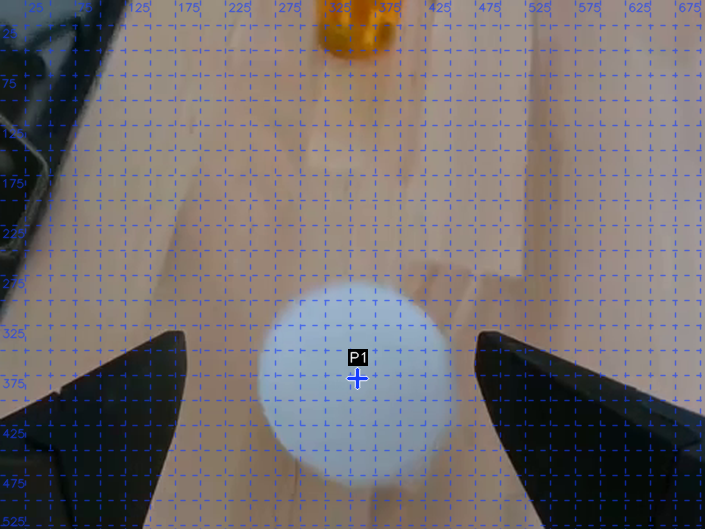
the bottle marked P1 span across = 1.7 inches
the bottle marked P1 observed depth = 4.2 inches
